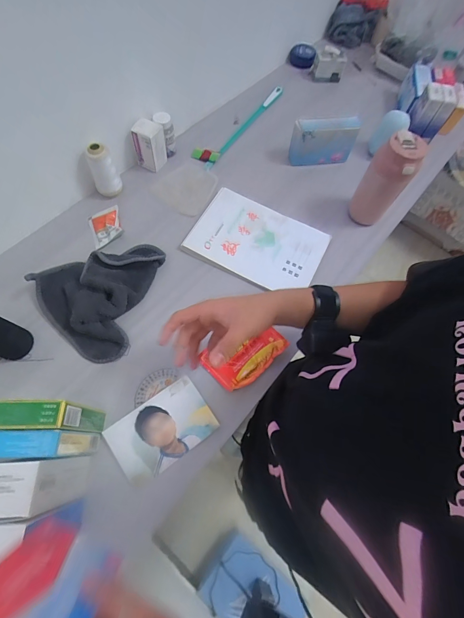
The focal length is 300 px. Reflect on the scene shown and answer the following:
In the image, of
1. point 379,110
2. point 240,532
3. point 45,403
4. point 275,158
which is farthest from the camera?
point 240,532

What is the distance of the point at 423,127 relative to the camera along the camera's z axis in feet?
2.385

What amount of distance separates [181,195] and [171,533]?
1135 mm

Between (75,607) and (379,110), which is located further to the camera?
(379,110)

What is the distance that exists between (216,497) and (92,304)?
97.0cm

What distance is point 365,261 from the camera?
70.6 cm

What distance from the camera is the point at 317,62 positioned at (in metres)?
0.841

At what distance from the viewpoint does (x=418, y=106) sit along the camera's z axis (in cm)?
72.7

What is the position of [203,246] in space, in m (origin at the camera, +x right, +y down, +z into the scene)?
(-0.057, -0.124, 0.597)

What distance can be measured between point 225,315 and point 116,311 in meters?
0.238

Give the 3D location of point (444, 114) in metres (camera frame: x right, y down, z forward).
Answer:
(0.502, -0.459, 0.709)

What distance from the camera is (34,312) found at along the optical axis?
1.739 ft

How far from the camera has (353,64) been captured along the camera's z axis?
0.899 metres

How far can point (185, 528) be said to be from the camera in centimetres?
108.9

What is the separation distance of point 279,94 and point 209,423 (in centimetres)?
86.2

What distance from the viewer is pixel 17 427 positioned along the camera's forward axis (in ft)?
1.085

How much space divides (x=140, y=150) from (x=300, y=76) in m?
0.558

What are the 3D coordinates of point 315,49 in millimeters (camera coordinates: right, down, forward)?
(234, -724, 840)

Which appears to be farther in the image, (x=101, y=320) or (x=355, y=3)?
(x=355, y=3)

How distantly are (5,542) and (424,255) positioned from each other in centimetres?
207.4

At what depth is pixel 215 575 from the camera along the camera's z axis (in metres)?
1.001

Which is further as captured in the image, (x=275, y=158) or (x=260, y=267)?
(x=275, y=158)

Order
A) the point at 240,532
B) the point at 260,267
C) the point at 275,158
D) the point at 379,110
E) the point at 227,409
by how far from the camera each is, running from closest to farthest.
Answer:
the point at 227,409, the point at 260,267, the point at 275,158, the point at 379,110, the point at 240,532
